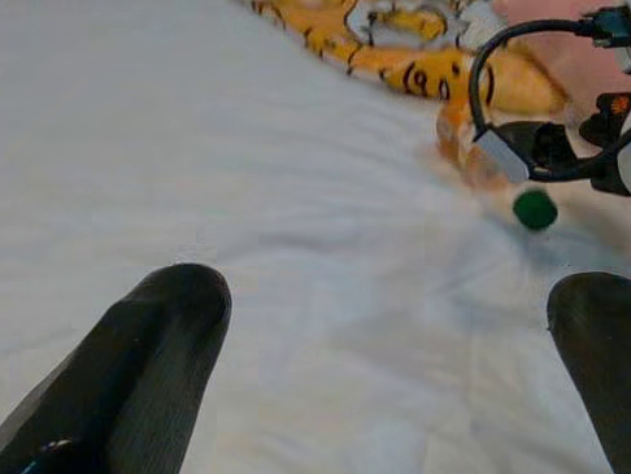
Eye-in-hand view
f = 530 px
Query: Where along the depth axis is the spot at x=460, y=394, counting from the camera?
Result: about 311 mm
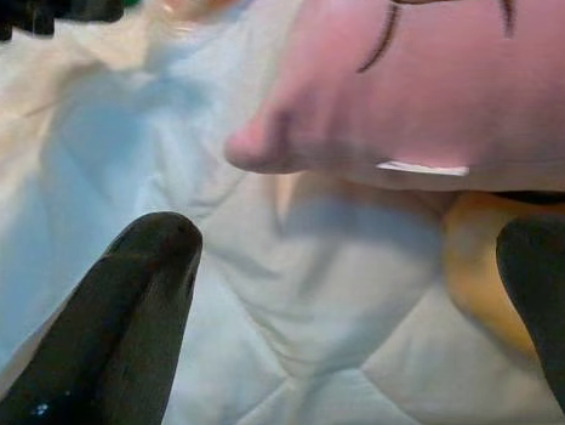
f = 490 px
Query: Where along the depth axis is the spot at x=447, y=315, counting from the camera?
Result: about 230 mm
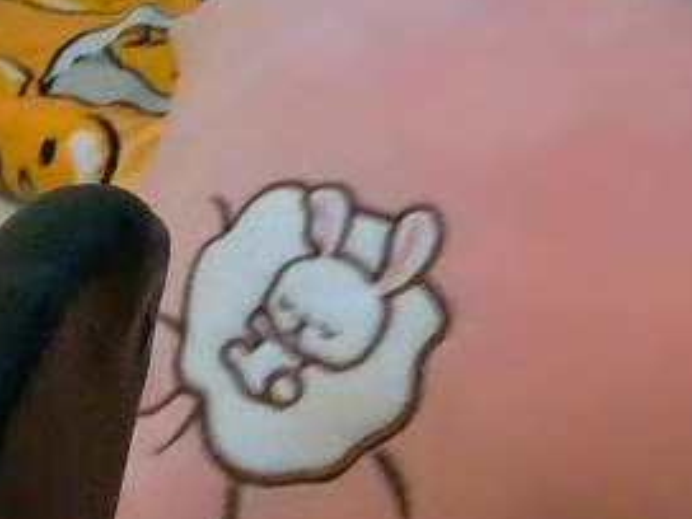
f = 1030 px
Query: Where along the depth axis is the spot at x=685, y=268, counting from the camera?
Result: about 233 mm
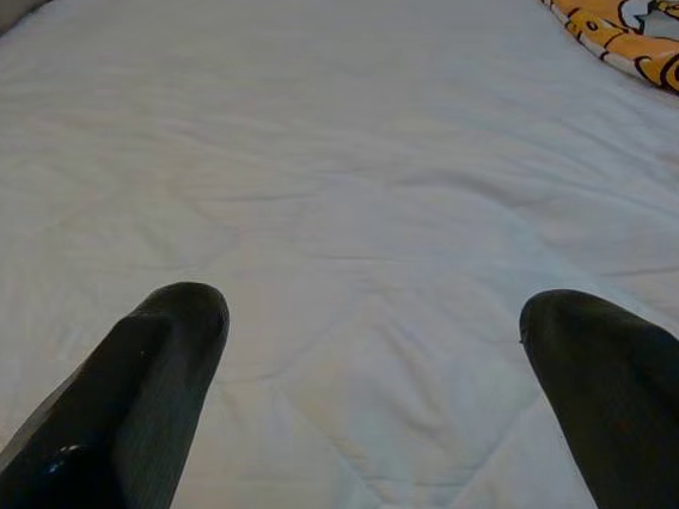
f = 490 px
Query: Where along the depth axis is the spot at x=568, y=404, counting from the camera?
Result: about 85 mm
